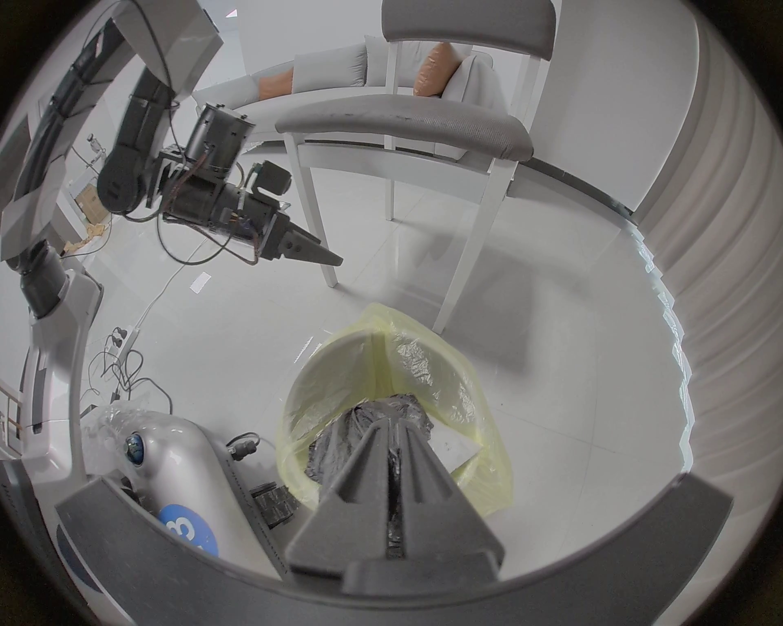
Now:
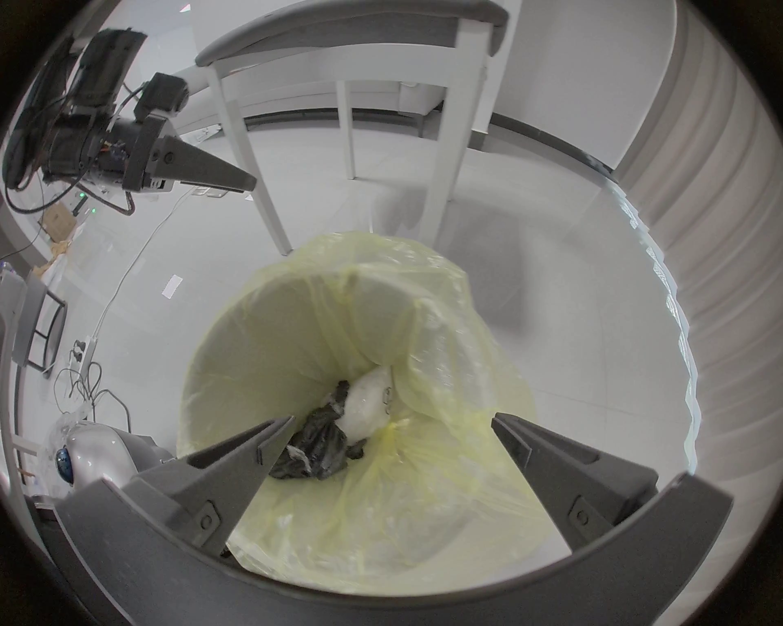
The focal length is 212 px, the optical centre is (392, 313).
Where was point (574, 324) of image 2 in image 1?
[571, 368]
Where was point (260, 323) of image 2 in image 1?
[339, 361]
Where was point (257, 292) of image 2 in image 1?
[340, 342]
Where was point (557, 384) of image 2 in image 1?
[547, 419]
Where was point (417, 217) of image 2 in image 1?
[444, 264]
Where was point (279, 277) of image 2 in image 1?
[355, 334]
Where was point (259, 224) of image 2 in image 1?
hidden
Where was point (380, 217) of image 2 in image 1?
[412, 262]
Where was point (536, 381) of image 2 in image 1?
[530, 415]
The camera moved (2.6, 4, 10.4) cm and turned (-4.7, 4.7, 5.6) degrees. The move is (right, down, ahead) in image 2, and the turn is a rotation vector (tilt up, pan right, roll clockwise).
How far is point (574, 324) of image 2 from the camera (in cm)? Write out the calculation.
Match in image 1: (571, 368)
Lens distortion: too large to triangulate
Estimated depth ~ 42.1 cm
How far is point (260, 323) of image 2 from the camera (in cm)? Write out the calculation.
Match in image 1: (339, 361)
Lens distortion: too large to triangulate
Estimated depth ~ 16.2 cm
